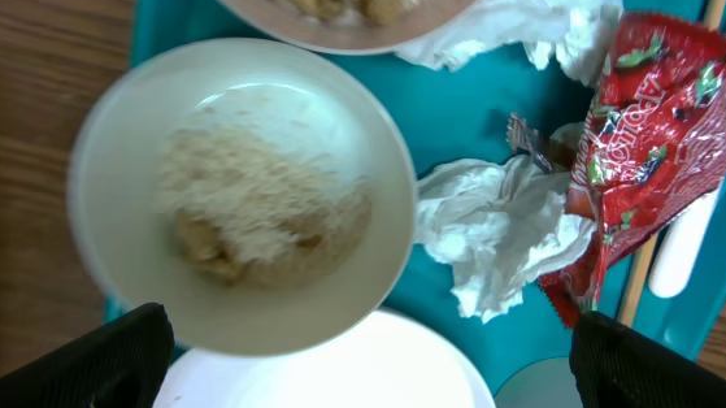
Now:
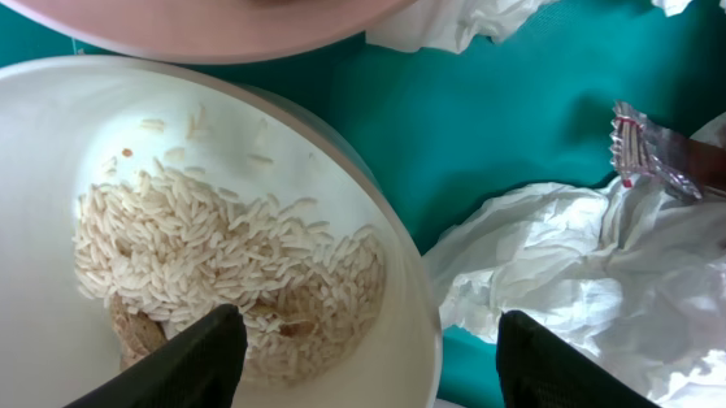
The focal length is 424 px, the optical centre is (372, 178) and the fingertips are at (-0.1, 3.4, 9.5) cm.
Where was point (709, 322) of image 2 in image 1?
[548, 224]
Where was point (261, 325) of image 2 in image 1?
[285, 237]
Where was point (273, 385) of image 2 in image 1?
[284, 285]
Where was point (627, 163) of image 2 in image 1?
[514, 141]
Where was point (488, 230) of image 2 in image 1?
[437, 183]
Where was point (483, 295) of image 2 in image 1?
[431, 223]
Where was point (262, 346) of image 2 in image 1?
[282, 254]
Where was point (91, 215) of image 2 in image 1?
[177, 148]
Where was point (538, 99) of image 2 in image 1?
[470, 108]
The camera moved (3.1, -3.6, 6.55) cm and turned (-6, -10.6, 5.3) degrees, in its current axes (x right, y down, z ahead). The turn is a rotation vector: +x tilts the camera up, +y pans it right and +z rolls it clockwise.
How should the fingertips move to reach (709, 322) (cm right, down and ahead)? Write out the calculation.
In image 1: (548, 224)
Lens distortion: small
Without the rotation = (548, 224) rotated by (6, 10.6, -5.3) degrees = (650, 160)
Parallax in y = 160 − 322 = -162 px
Pixels from centre = 160 − 178 = -18 px
Depth = (focal length × move down − pixels from centre × move ahead) ÷ parallax = (424 × (-3.6) − (-18) × 6.55) ÷ (-162) = (-1526.4 − (-117.9)) ÷ (-162) = -1408.5 ÷ (-162) = 8.7 cm
Right of the camera = (x − centre x) × depth ÷ focal length = (709 − 372) × 8.7 ÷ 424 = 6.9 cm
Down from the camera = (y − centre y) × depth ÷ focal length = (322 − 178) × 8.7 ÷ 424 = 3.0 cm
From the fingertips = (right, down, depth) − fingertips = (6.9, 3.0, 8.7) − (-0.1, 3.4, 9.5) = (7.0, -0.4, -0.8) cm
Between the fingers? no
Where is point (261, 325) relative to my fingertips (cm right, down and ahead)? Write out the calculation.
In image 1: (285, 237)
Lens distortion: small
Without the rotation = (285, 237) rotated by (6, 10.6, -5.3) degrees = (369, 195)
Parallax in y = 195 − 325 = -130 px
Pixels from centre = 195 − 178 = 17 px
Depth = (focal length × move down − pixels from centre × move ahead) ÷ parallax = (424 × (-3.6) − 17 × 6.55) ÷ (-130) = (-1526.4 − 111.35) ÷ (-130) = -1637.75 ÷ (-130) = 12.6 cm
Right of the camera = (x − centre x) × depth ÷ focal length = (261 − 372) × 12.6 ÷ 424 = -3.3 cm
Down from the camera = (y − centre y) × depth ÷ focal length = (325 − 178) × 12.6 ÷ 424 = 4.4 cm
From the fingertips = (right, down, depth) − fingertips = (-3.3, 4.4, 12.6) − (-0.1, 3.4, 9.5) = (-3.2, 1.0, 3.1) cm
Between the fingers? no
